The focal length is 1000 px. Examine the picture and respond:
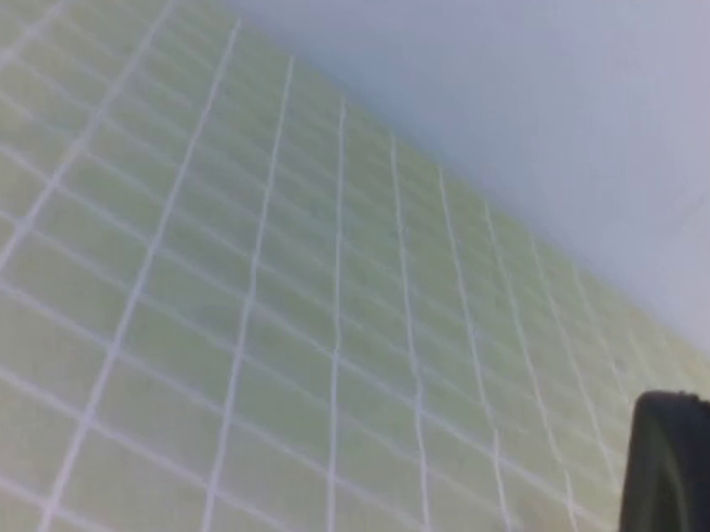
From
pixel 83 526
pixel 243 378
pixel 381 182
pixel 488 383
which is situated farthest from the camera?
pixel 381 182

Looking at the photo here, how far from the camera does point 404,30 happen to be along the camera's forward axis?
743 millimetres

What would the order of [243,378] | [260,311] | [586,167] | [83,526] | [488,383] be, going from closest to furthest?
[83,526], [243,378], [260,311], [488,383], [586,167]

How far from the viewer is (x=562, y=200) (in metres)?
0.811

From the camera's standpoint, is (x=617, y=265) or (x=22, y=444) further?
(x=617, y=265)

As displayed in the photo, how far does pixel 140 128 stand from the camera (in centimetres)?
47.2

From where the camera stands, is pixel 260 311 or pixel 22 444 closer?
pixel 22 444

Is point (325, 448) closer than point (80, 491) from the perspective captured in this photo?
No

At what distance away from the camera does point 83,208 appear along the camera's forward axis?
38.6cm

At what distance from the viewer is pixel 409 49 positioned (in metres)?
0.750

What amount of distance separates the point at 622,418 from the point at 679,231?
0.275 meters

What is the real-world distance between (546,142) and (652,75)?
91 millimetres

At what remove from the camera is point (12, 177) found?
371 millimetres

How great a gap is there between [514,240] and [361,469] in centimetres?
39.9

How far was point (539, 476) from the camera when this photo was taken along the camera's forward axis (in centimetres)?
47.1

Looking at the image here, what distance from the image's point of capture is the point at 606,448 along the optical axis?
552 mm

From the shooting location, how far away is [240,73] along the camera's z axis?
2.038 feet

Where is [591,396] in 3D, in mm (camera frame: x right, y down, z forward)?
(139, 77, 598)

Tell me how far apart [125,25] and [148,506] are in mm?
342

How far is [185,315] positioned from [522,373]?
241 mm

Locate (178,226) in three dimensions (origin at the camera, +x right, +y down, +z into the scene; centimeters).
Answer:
(-7.5, -1.7, 42.5)

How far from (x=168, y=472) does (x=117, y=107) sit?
226mm

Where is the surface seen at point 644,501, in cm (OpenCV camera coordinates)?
(3.0, 2.5, 10.7)
